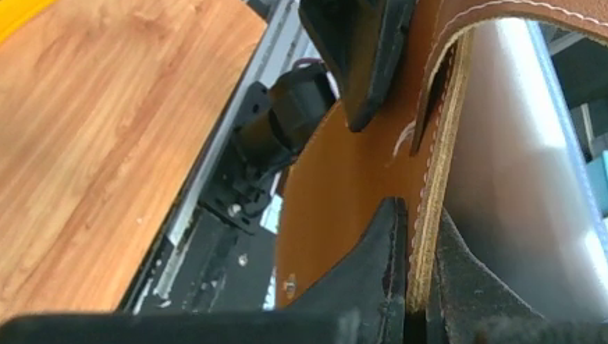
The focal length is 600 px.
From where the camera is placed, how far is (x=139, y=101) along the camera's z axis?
0.628 meters

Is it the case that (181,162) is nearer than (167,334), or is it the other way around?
(167,334)

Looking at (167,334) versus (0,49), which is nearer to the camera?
(167,334)

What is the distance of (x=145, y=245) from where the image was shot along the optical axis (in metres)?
0.566

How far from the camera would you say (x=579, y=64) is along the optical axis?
2529 mm

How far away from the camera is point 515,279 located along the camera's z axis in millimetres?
122

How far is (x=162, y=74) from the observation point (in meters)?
0.661

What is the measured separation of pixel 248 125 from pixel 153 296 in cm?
20.1

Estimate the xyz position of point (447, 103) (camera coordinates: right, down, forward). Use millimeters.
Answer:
(26, -13, 108)

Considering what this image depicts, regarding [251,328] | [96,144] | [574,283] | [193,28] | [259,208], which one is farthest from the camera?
[193,28]

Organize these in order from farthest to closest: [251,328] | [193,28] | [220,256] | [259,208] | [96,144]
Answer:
1. [193,28]
2. [259,208]
3. [220,256]
4. [96,144]
5. [251,328]

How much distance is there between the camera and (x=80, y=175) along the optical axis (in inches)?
21.74

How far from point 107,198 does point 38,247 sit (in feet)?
0.241

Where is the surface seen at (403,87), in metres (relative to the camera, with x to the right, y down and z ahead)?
(0.026, -0.022, 0.153)

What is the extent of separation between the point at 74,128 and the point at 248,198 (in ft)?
0.593

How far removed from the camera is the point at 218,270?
23.77 inches

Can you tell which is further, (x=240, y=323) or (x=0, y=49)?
(x=0, y=49)

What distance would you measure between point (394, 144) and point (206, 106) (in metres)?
0.560

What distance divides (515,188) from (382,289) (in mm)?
56

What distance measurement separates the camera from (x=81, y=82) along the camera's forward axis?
0.589m

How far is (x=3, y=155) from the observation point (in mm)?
514

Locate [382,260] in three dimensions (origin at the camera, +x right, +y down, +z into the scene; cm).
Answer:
(1.3, 1.4, 9.9)

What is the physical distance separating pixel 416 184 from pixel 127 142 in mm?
513
